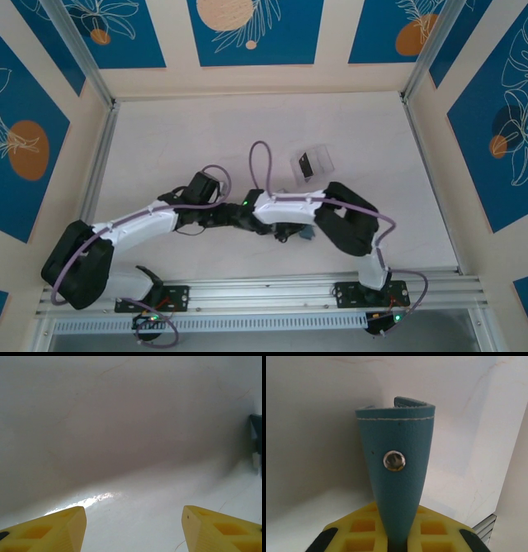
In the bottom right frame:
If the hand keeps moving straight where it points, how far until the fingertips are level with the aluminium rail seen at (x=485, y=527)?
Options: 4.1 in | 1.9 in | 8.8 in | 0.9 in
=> 8.8 in
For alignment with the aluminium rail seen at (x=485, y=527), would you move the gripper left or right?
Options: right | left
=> right
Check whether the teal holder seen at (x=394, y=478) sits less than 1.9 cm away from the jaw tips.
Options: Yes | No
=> No
